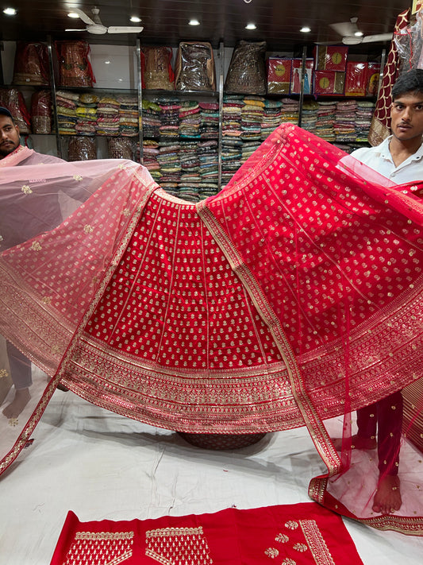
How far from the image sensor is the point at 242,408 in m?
1.61

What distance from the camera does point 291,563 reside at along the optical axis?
1267mm

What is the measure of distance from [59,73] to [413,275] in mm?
3714

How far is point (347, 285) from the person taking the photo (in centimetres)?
143

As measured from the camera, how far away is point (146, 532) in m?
1.38

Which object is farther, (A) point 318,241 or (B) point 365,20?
(B) point 365,20

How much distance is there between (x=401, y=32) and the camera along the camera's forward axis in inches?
74.4

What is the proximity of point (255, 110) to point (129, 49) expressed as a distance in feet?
4.39

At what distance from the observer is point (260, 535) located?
1.36 metres

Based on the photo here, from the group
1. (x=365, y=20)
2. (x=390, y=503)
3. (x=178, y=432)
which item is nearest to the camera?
(x=390, y=503)

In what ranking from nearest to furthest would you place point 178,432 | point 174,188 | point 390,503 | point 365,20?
1. point 390,503
2. point 178,432
3. point 365,20
4. point 174,188

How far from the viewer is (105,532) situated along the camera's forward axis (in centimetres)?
137

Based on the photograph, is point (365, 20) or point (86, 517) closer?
point (86, 517)

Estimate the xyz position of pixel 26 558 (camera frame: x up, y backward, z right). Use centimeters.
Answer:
(-86, -129, -58)

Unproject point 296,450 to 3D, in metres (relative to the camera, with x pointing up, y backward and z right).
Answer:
(-0.74, -1.82, 0.37)

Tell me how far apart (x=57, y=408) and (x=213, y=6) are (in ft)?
9.64

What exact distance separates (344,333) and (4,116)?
71.1 inches

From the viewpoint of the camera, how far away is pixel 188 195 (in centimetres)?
437

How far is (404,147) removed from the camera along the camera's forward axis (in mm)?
1500

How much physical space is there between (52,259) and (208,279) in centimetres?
64

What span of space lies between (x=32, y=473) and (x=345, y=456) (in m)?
1.21

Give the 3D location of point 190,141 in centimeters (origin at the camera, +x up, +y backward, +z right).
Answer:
(145, -426, -21)

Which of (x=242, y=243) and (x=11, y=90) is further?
(x=11, y=90)
